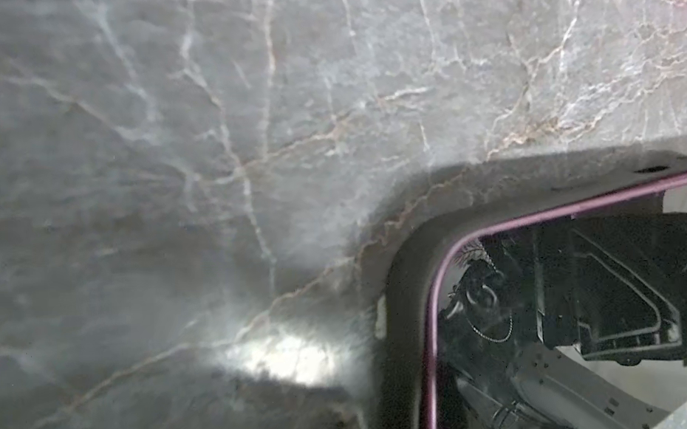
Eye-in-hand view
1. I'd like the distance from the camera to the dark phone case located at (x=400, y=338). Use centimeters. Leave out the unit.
10.0
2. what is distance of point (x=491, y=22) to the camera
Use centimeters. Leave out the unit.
10.2
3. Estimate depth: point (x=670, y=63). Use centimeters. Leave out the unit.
14.6
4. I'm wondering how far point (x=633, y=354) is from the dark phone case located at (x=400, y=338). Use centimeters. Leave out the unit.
8.1
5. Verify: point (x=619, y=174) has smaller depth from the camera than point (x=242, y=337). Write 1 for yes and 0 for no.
0
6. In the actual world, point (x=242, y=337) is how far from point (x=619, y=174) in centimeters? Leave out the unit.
11.4
